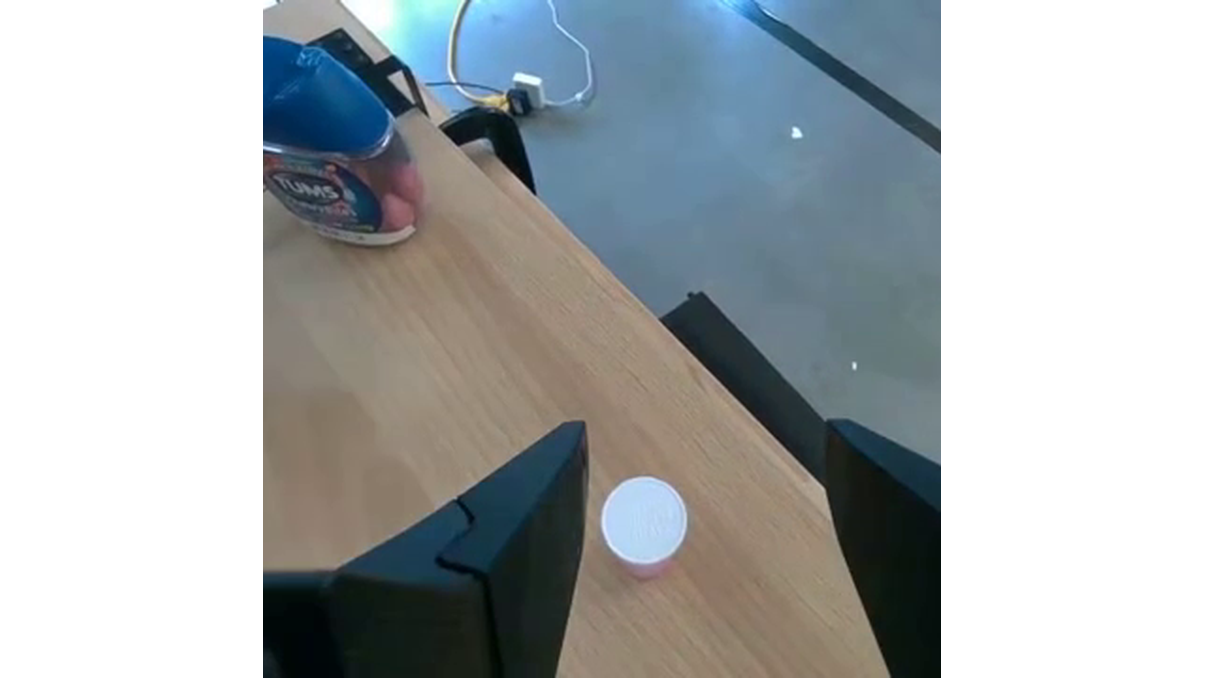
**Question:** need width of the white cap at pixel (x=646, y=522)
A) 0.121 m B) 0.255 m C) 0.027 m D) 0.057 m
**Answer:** C

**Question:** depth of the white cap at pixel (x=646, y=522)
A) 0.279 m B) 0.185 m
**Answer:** B

